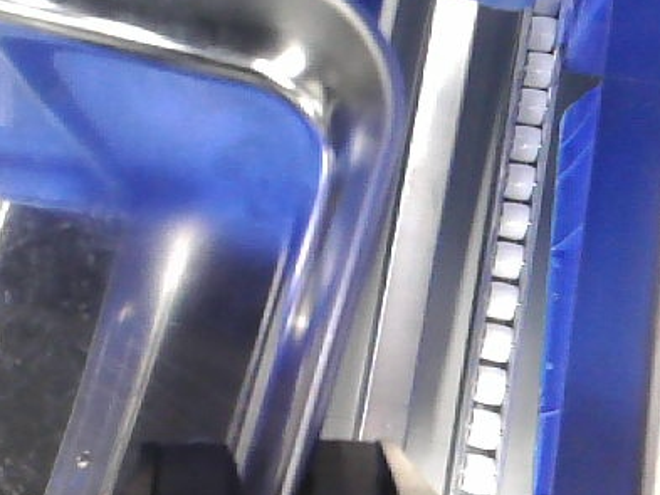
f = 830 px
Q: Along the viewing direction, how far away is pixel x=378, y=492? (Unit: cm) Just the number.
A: 10.6
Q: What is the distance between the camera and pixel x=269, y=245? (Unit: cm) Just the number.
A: 22.7
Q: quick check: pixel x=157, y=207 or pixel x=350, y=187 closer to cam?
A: pixel x=350, y=187
